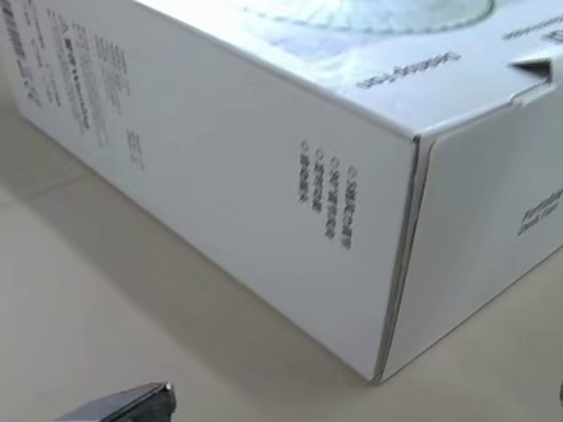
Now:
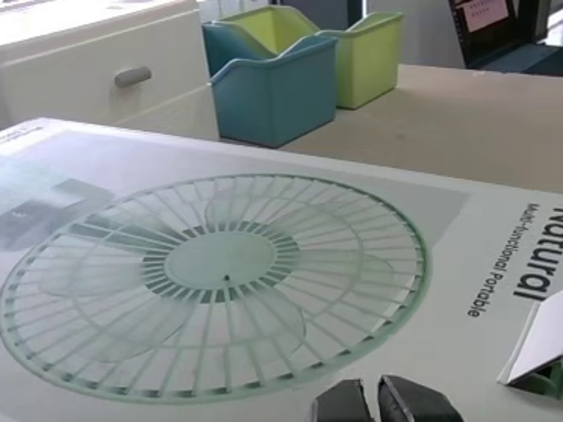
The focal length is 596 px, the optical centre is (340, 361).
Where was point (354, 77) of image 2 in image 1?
out of view
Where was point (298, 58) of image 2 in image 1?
out of view
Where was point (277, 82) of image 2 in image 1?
out of view
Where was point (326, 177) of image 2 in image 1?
out of view
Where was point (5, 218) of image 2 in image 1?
out of view
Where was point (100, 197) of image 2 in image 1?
out of view
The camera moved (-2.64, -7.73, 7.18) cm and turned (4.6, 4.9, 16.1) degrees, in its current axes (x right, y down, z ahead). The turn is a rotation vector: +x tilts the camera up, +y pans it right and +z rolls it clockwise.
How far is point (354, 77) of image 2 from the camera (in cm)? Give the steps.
In image 1: out of view, so can't triangulate
Depth ≈ 50.8 cm
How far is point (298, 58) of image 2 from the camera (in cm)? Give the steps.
In image 1: out of view, so can't triangulate
Depth ≈ 44.1 cm
